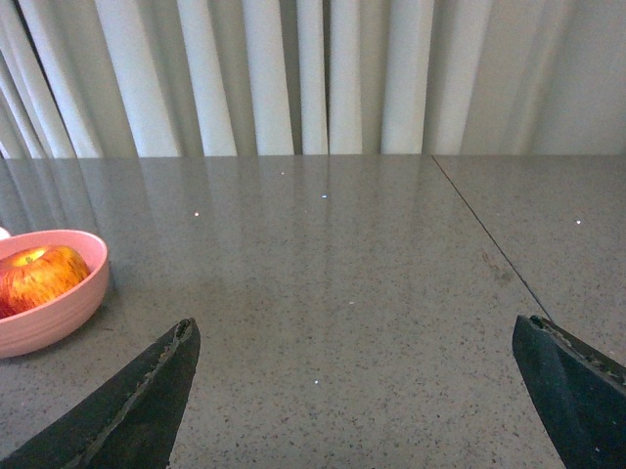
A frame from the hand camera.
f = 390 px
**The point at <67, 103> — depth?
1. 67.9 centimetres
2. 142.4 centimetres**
1

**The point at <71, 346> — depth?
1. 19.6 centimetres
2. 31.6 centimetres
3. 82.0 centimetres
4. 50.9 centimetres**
2

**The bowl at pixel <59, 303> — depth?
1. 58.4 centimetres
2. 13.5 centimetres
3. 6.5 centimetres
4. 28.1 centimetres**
4

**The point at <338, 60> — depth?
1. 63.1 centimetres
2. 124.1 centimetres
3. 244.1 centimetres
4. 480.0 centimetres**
1

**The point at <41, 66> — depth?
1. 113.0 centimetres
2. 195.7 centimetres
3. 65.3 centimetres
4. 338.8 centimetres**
3

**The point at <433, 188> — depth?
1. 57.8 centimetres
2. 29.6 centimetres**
1

